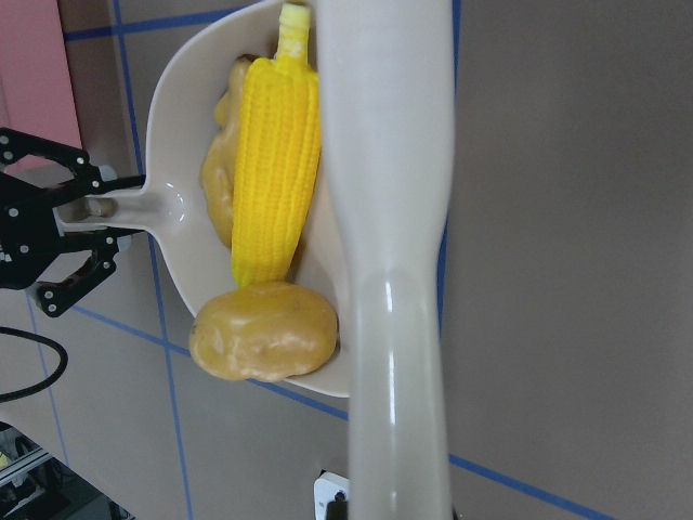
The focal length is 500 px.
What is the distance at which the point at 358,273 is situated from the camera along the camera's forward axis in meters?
0.151

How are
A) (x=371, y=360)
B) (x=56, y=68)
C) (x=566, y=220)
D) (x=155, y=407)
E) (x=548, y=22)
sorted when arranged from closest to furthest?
(x=371, y=360)
(x=548, y=22)
(x=566, y=220)
(x=56, y=68)
(x=155, y=407)

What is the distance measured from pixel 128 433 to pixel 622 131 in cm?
83.7

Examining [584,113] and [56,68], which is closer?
[584,113]

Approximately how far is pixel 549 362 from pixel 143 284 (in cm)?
52.7

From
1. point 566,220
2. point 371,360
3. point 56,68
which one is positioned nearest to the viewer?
point 371,360

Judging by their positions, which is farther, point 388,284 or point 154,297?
point 154,297

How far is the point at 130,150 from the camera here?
2.010 ft

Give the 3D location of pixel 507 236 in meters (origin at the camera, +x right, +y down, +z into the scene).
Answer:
(0.120, -0.016, 0.377)

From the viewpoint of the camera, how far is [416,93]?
15.1 cm

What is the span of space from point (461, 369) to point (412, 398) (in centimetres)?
31.7

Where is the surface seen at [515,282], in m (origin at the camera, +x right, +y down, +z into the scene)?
(0.129, 0.018, 0.384)

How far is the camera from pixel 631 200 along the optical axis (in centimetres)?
32.6

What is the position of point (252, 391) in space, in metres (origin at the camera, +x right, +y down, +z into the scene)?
(-0.116, 0.163, 0.612)

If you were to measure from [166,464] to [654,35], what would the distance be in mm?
821

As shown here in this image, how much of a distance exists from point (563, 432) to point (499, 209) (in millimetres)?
186

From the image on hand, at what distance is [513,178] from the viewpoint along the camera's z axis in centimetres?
36.3

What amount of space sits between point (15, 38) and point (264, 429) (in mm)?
558

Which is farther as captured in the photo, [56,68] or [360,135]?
[56,68]

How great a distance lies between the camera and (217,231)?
36.7cm

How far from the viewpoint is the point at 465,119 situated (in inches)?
14.62

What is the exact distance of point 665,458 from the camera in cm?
36.0

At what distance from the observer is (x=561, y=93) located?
0.331m
